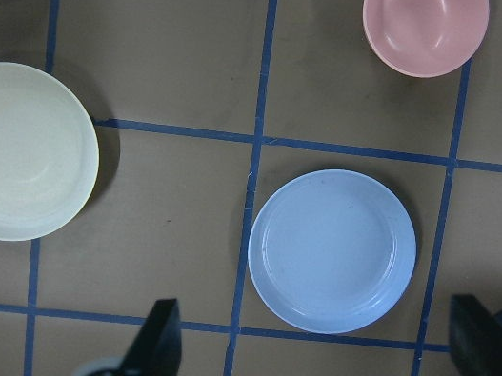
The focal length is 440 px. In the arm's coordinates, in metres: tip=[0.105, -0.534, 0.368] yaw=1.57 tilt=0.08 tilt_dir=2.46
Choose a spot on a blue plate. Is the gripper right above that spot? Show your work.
Blue plate: pixel (332, 251)
Going straight down, the gripper lands at: (274, 181)
Error right in the image ≈ 0.069 m
Error up in the image ≈ -0.087 m
Image right, in the arm's axes = (cos(yaw), sin(yaw)) = (cos(1.57), sin(1.57)) = (0.001, 1.000)
Image up, in the arm's axes = (-sin(yaw), cos(yaw)) = (-1.000, 0.001)
Move = error right · image right + error up · image up = 0.069 · (0.001, 1.000) + (-0.087) · (-1.000, 0.001) = (0.087, 0.069) m
New position = tip + move = (0.105, -0.534) + (0.087, 0.069) = (0.192, -0.465) m
Distance to move = √(0.087² + 0.069²) = 0.111 m
Lined up (within 0.02 m)? 0.111 ≥ 0.02, so no
